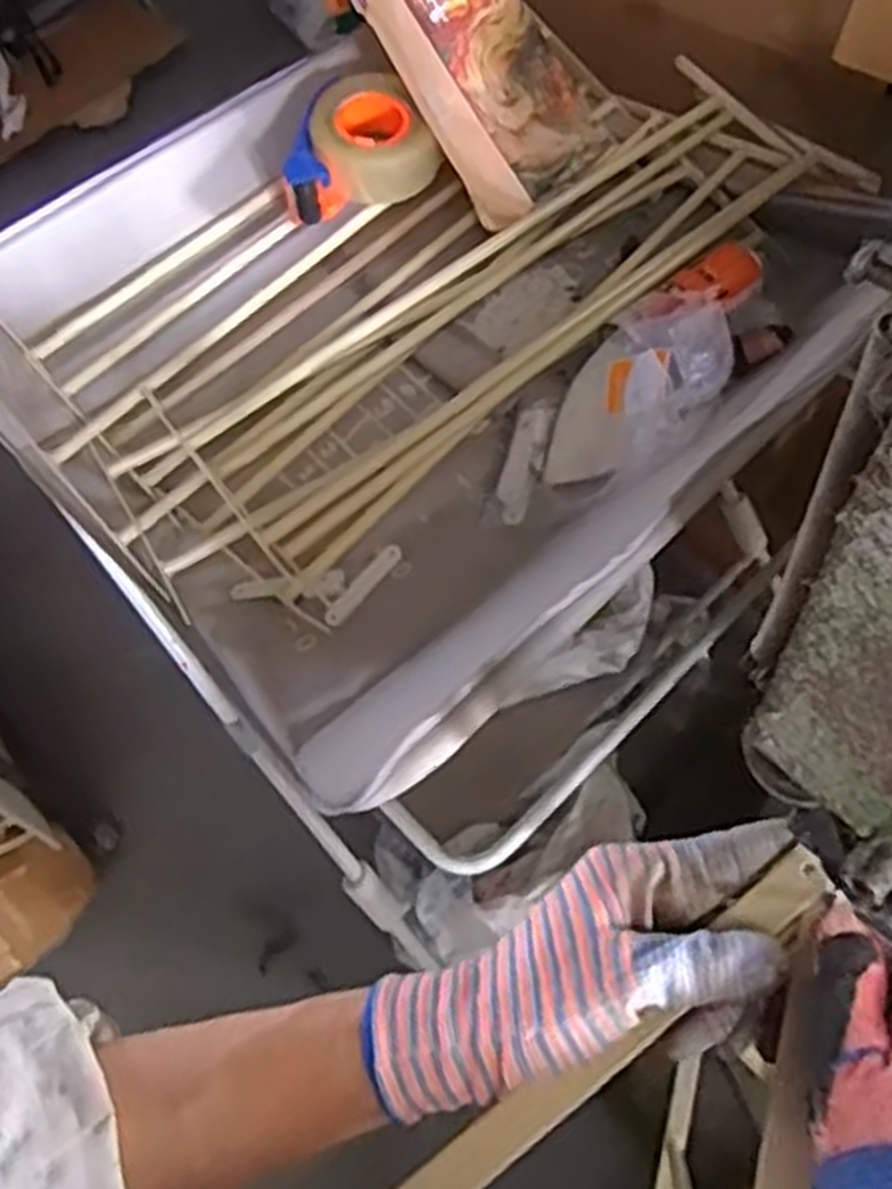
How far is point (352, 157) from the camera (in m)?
0.993
